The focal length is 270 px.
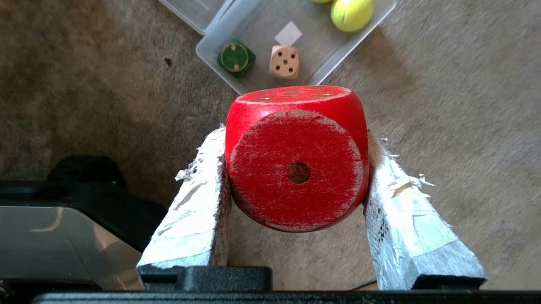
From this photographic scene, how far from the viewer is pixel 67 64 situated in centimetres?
49.8

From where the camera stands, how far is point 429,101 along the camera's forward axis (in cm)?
51.3

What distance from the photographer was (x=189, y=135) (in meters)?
0.526

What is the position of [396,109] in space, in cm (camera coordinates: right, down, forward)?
(23.7, -8.4, 51.7)

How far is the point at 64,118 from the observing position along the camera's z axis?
52.1cm

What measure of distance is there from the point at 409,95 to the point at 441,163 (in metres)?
0.154

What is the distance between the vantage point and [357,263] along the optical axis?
59.9cm

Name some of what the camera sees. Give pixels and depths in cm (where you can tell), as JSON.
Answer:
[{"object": "ribbed lid", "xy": [192, 10]}, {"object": "red die", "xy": [296, 160]}, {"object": "carpet", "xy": [444, 96], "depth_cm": 51.1}]

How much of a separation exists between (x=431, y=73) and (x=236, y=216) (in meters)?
0.468

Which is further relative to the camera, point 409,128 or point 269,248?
point 269,248

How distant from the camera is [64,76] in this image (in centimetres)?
50.3

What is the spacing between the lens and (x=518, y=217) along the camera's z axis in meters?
0.571

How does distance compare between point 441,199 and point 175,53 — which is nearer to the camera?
point 175,53

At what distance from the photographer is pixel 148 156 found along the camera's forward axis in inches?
21.12

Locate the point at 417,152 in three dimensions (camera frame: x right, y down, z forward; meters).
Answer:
(0.287, -0.003, 0.537)

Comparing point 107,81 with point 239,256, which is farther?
point 239,256

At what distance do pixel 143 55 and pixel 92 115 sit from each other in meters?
0.155

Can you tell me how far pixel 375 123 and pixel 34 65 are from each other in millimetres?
647
